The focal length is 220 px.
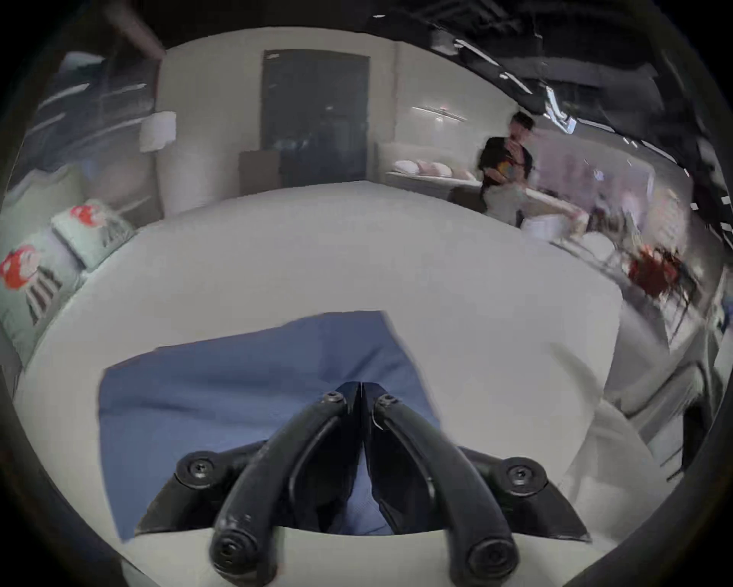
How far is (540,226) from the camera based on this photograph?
150.1 cm

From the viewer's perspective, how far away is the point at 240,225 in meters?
0.51

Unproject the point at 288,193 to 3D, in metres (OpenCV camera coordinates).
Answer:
(-0.387, -0.495, 0.959)

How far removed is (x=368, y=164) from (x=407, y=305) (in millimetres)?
3139

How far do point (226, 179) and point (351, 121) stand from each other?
5.793ft

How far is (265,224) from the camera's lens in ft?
1.64

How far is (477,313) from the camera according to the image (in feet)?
0.77

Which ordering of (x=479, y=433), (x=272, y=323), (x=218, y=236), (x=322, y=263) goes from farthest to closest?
1. (x=218, y=236)
2. (x=322, y=263)
3. (x=272, y=323)
4. (x=479, y=433)

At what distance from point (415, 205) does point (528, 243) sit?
39.5cm

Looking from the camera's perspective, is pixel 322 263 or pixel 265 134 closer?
pixel 322 263

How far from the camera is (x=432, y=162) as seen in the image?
2.68m

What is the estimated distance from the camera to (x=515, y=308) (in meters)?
0.24

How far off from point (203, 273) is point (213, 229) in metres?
0.30

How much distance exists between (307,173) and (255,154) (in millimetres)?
1078

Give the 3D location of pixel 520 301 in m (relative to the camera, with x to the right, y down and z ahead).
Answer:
(0.214, 0.011, 0.256)

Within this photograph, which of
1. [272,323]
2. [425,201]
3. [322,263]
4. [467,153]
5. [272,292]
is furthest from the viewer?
[467,153]

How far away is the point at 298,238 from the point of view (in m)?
0.41

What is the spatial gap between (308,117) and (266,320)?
296.0 centimetres

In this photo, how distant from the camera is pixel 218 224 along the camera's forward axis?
1.808ft

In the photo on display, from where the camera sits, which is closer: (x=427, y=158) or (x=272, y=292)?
(x=272, y=292)

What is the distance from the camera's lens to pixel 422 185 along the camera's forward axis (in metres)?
2.09

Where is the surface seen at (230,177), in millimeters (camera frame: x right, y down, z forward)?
(-1630, -1382, 2010)

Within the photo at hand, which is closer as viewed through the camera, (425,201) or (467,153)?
(425,201)
